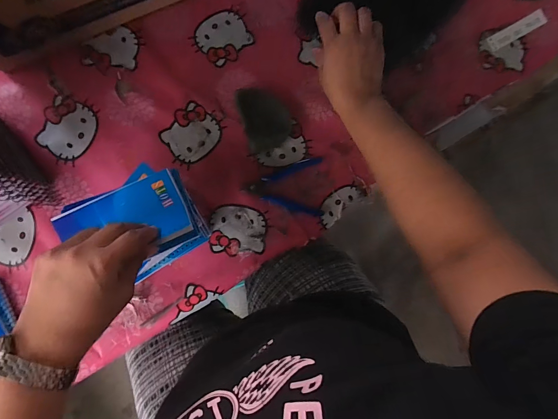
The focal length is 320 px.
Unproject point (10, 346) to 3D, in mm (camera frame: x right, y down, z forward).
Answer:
(-202, 103, 230)

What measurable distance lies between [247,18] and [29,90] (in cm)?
32.0

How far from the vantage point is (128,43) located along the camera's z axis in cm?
44.2

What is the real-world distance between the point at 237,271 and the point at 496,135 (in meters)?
1.08

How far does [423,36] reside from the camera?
46.8 centimetres

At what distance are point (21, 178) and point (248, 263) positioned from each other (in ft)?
0.96

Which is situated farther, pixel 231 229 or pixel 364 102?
pixel 231 229

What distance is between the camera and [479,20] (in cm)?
51.1

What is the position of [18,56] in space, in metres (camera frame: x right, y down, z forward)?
(-0.344, -0.201, 0.403)

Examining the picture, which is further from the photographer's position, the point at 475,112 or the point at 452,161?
the point at 452,161

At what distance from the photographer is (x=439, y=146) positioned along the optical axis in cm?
49.3

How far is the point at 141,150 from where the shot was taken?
43.6 centimetres

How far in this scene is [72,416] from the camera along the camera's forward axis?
39.71 inches

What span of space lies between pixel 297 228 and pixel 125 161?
0.850 ft

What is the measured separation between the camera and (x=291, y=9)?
0.46m

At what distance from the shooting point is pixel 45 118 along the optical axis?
42.1cm

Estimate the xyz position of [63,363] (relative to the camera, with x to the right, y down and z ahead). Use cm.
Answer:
(-16.7, 11.9, 23.9)

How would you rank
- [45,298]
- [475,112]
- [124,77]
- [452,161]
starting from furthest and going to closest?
[452,161] > [475,112] > [124,77] > [45,298]

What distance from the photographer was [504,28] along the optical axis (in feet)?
1.70

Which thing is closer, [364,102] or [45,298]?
[45,298]

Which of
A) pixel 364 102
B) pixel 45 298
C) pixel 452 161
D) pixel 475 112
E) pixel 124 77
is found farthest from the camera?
pixel 452 161

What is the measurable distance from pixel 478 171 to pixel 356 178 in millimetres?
929

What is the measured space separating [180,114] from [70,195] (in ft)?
0.61
